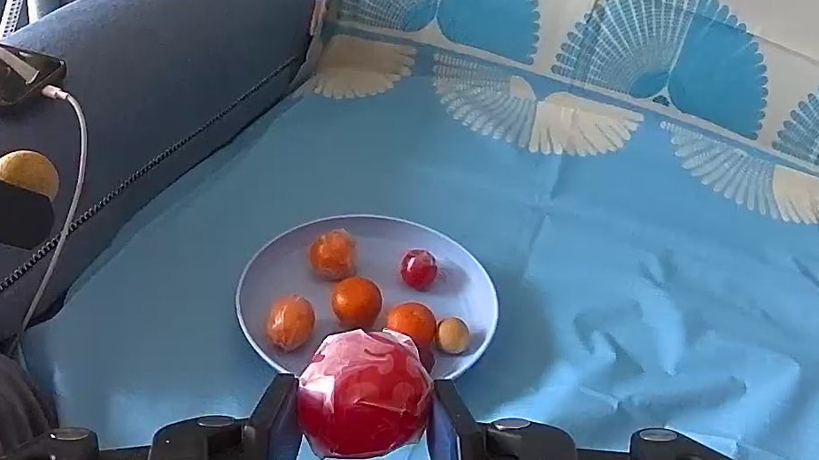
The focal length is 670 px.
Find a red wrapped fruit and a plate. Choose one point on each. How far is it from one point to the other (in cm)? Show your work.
Red wrapped fruit: at (365, 394), depth ≈ 12.6 cm
Plate: at (478, 296), depth ≈ 51.2 cm
Offset across the image ≈ 8.9 cm
Depth offset = 51.2 - 12.6 = 38.6 cm
Total distance = sqrt(offset across the image^2 + depth offset^2) = sqrt(8.9^2 + 38.6^2) = 39.6 cm
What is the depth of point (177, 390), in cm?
44.1
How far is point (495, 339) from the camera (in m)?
0.498
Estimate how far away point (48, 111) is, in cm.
47.2
